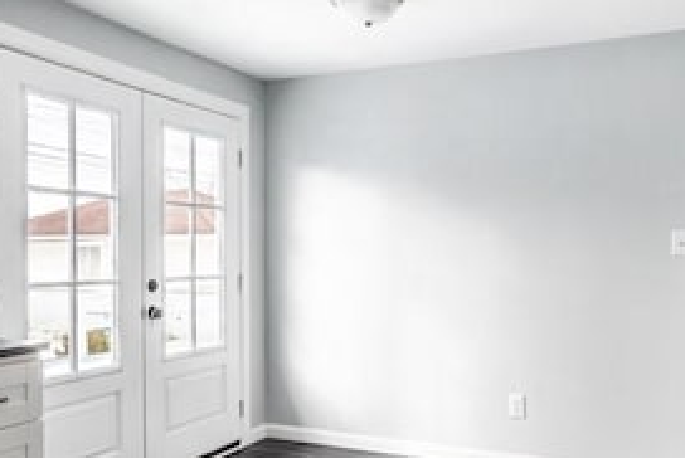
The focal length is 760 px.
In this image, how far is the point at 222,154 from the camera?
4425mm

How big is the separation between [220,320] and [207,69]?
1.44m

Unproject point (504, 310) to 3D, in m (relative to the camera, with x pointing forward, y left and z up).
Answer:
(4.17, -0.87, -0.45)

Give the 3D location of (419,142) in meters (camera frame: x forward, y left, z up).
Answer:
(4.40, -0.43, 0.49)

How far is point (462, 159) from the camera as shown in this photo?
169 inches

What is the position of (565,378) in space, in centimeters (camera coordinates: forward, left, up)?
(402, -116, -79)

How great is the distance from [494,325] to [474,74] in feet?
4.57

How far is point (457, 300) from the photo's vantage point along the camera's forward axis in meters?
4.29

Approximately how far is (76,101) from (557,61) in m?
2.45

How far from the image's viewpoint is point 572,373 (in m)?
4.01

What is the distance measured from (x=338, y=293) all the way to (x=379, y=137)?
3.16ft

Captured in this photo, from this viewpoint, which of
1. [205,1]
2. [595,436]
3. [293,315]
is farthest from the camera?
[293,315]

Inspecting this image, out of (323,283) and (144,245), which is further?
(323,283)

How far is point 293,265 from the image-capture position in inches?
186

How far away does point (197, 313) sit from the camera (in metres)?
4.19

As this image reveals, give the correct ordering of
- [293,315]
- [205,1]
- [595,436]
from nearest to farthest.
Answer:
[205,1], [595,436], [293,315]

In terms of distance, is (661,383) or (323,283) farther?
(323,283)

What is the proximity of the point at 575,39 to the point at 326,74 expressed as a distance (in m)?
1.44

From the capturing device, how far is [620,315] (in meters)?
3.92

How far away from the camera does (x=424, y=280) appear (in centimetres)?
437

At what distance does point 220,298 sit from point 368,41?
1.67 m

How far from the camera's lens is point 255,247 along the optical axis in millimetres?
4716
